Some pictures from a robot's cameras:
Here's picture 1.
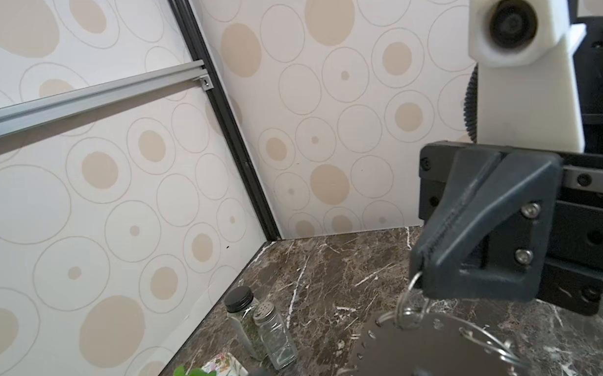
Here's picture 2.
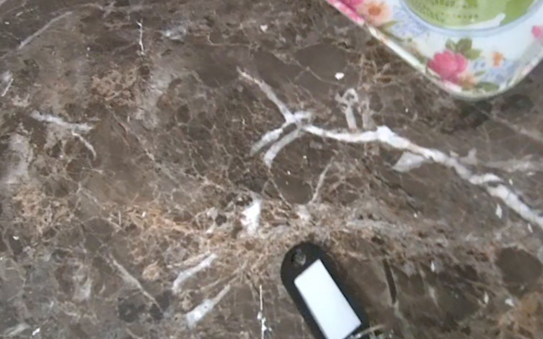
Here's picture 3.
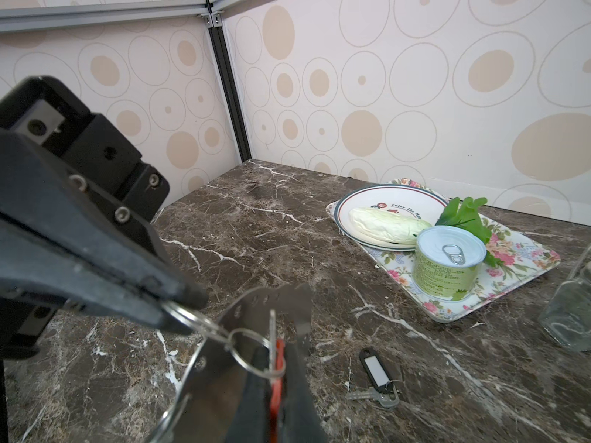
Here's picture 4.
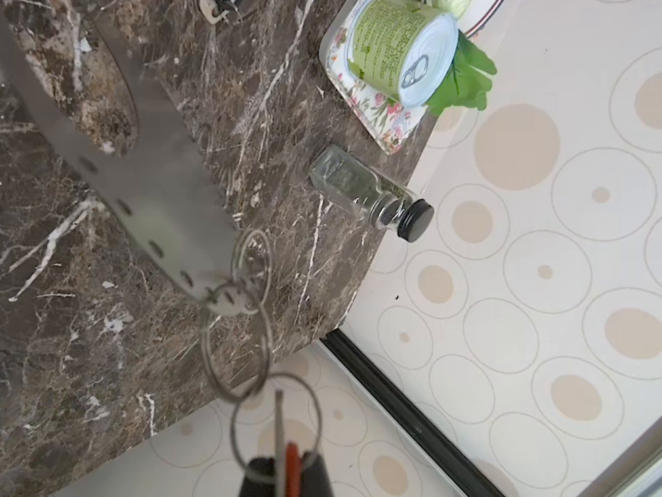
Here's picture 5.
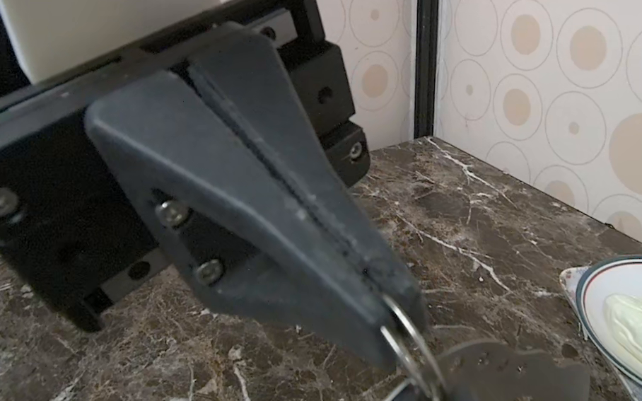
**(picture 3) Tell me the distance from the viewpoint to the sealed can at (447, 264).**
31.4 centimetres

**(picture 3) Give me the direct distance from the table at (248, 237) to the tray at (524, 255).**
44.9 centimetres

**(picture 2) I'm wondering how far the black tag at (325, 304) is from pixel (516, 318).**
7.2 centimetres

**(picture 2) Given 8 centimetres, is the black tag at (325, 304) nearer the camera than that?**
no

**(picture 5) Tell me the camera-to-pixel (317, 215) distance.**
10.2 centimetres

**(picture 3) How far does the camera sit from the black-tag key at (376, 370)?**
28.6 centimetres

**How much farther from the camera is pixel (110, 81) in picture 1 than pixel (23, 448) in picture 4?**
23.5 centimetres

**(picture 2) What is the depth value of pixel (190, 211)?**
20.2 centimetres

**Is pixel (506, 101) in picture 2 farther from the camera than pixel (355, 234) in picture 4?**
no

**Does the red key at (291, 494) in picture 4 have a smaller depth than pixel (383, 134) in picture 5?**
yes

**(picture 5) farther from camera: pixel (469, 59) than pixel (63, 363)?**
yes

